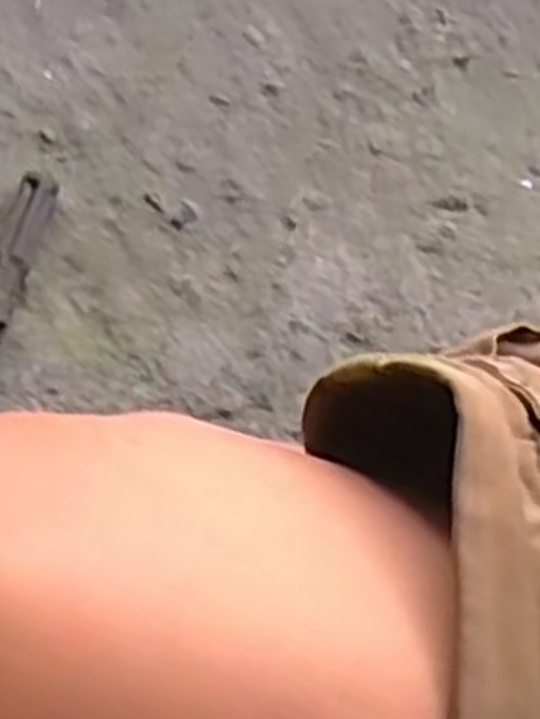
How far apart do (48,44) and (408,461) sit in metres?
0.520

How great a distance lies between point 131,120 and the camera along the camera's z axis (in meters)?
0.707

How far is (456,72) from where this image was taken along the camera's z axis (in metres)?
0.696

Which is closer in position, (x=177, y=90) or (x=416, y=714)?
(x=416, y=714)

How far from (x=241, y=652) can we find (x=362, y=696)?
0.087 feet

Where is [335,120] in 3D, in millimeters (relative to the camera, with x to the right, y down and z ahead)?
(40, -144, 695)

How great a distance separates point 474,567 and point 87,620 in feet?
0.259

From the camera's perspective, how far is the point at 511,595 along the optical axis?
9.28 inches

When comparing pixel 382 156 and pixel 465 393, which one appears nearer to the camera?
pixel 465 393

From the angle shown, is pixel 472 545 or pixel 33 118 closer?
pixel 472 545

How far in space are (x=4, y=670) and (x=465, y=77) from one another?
0.553m

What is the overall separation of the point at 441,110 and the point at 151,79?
0.178 meters

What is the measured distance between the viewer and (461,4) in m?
0.706

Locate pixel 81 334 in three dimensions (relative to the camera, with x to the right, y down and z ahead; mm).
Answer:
(-108, -14, 671)

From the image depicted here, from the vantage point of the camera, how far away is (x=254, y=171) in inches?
27.17

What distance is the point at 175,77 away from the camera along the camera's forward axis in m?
0.712

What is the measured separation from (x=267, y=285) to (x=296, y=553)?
17.06 inches

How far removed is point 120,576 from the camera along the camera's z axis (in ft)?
0.754

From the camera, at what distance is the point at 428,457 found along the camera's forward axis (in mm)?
283

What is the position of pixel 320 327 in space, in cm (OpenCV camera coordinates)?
(2.9, -1.8, 65.7)

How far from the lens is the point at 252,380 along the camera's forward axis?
0.652 metres
